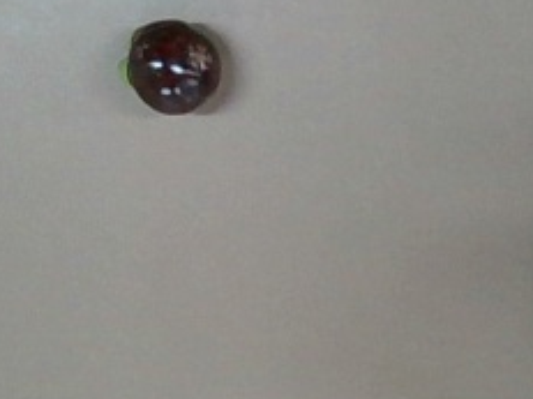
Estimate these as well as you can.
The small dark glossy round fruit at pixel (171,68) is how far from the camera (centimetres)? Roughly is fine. about 56 cm
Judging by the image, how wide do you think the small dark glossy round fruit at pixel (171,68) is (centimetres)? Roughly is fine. about 6 cm
